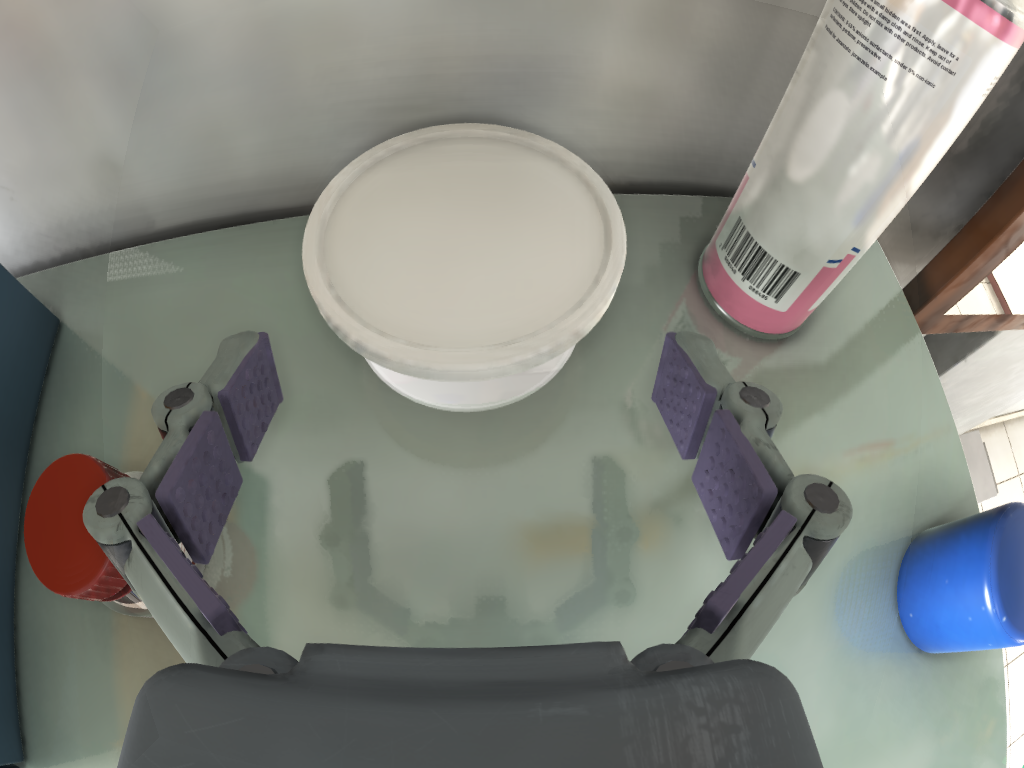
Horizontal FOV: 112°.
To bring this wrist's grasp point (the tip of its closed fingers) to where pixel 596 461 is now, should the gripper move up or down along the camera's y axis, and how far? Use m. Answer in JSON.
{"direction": "down", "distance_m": 0.033}

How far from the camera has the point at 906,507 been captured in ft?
0.58

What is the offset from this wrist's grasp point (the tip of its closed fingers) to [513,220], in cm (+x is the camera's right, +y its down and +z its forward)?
(1.3, -4.6, 2.2)

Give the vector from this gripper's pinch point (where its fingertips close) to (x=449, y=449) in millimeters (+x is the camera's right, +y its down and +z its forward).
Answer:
(-10, 29, 41)

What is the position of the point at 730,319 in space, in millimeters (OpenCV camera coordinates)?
(92, -27, 206)

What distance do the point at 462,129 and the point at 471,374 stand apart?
9.9 cm

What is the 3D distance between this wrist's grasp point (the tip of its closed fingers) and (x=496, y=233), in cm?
4.6

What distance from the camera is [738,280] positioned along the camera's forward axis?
18.9 cm

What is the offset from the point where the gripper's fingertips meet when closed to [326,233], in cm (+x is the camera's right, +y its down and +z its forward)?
(-4.8, -4.3, 1.7)

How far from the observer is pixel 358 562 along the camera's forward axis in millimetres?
163

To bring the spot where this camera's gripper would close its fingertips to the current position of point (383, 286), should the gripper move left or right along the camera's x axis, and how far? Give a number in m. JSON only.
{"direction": "left", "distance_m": 0.026}

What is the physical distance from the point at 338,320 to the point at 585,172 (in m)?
0.10

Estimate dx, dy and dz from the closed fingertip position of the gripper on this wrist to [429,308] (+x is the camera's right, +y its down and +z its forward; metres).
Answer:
(-0.011, -0.016, 0.007)

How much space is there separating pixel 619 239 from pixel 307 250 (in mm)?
98

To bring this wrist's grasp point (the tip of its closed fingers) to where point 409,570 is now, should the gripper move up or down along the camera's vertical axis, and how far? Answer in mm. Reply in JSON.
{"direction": "down", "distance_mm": 67}

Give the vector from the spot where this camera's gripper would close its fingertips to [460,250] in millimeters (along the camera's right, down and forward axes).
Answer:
(-3, -35, 16)

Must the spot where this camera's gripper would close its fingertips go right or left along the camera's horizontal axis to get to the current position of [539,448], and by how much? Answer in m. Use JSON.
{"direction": "right", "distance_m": 0.022}

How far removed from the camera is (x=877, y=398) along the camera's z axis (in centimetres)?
19.7

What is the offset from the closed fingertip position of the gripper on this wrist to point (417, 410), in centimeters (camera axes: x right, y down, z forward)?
(-2.2, 1.5, 4.7)

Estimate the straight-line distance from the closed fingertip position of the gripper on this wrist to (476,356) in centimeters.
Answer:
0.3
